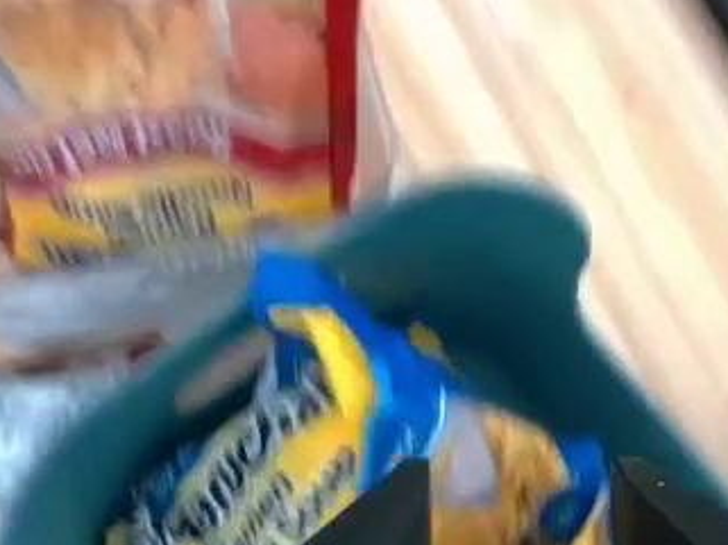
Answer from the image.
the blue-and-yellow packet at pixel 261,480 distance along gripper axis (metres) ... 0.068
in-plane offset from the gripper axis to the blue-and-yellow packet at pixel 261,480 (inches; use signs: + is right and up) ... (-2.4, -1.5)
